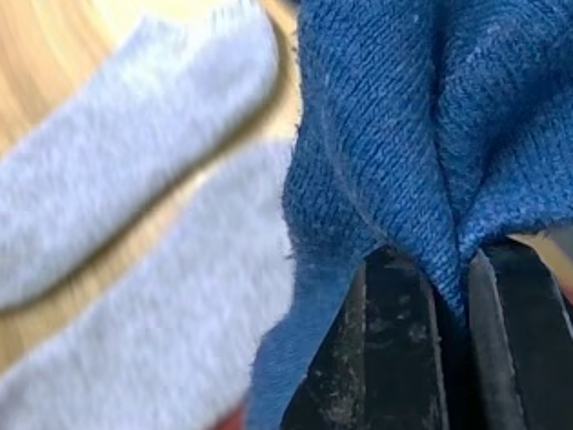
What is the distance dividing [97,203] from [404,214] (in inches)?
9.58

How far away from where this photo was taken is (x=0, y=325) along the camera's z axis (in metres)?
0.317

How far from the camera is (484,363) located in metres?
0.072

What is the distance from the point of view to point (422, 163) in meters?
0.092

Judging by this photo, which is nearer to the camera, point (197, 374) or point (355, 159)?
point (355, 159)

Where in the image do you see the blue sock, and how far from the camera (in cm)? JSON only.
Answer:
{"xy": [526, 73], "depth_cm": 9.1}

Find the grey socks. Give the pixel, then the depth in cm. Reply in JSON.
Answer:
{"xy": [146, 336], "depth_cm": 28.3}

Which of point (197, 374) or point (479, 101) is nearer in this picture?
point (479, 101)

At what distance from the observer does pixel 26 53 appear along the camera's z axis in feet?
1.264

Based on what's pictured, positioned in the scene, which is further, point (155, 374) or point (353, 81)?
point (155, 374)

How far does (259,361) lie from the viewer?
0.480 ft

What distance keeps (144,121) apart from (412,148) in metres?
0.250

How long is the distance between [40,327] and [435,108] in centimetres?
25.2

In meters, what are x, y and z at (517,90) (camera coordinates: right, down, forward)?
(0.030, -0.016, 0.092)

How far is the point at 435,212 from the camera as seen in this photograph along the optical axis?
3.55 inches

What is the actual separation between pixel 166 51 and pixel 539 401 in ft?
0.990

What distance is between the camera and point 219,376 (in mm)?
262

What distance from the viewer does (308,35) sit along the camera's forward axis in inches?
3.79

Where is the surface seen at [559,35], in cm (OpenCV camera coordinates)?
(3.5, -2.3, 8.9)
